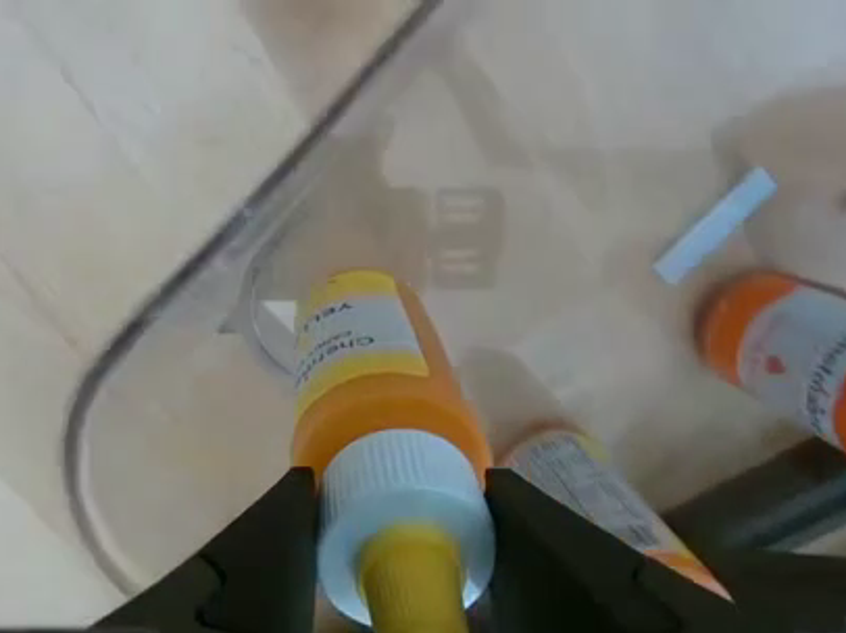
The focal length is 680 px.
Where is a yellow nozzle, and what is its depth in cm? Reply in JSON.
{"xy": [413, 575], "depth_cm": 8.5}
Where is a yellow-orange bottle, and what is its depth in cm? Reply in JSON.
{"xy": [390, 444], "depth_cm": 9.9}
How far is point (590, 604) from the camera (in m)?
0.067
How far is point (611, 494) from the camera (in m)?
0.172
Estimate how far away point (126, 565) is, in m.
0.228
